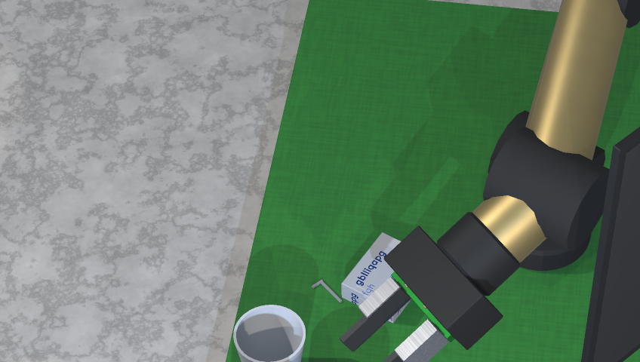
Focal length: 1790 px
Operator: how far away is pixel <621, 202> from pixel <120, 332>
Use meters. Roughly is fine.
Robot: 1.4 m.
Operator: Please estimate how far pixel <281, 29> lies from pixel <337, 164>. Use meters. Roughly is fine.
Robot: 1.2 m.
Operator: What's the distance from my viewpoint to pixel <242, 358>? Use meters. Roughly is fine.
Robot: 1.9 m.
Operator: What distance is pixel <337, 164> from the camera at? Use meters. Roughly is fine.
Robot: 2.1 m.
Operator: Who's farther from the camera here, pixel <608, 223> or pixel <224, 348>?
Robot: Pixel <224, 348>.
